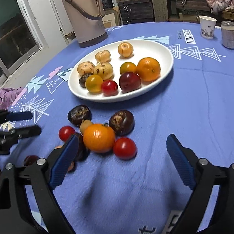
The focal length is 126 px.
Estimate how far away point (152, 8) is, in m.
1.068
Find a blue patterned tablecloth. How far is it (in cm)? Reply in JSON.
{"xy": [195, 111], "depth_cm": 18.3}
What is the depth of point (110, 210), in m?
0.115
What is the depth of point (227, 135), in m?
0.136
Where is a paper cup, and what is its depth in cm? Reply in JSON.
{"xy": [207, 27], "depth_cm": 31.8}
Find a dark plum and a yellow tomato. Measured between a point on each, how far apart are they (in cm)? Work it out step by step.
Dark plum: pixel (130, 81), depth ≈ 21.6 cm
Yellow tomato: pixel (94, 83), depth ≈ 24.6 cm
Offset across the image ≈ 6.9 cm
Depth offset = 24.6 - 21.6 = 3.0 cm
Total distance = sqrt(offset across the image^2 + depth offset^2) = sqrt(6.9^2 + 3.0^2) = 7.5 cm
